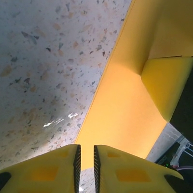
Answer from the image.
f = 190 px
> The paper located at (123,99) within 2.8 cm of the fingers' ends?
No.
